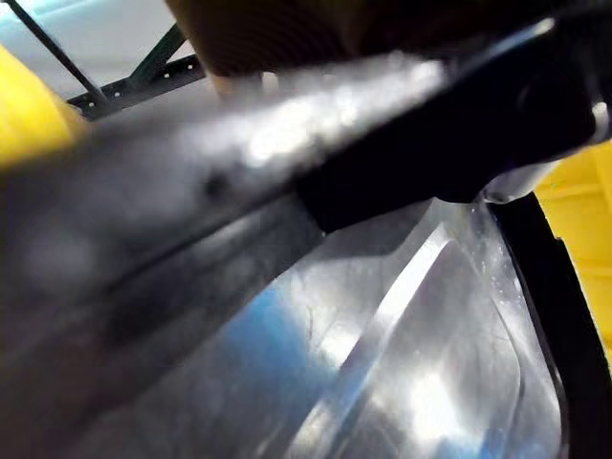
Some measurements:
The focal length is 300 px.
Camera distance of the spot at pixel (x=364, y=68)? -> 6.4 cm
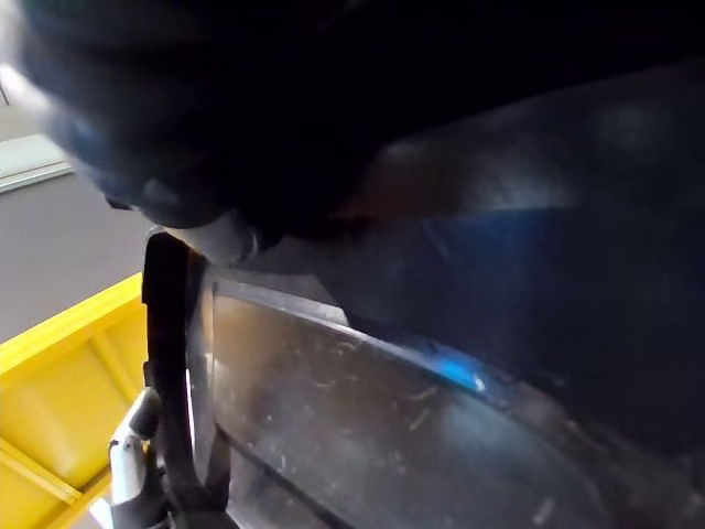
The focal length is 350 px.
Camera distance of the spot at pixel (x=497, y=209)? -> 7.4 cm
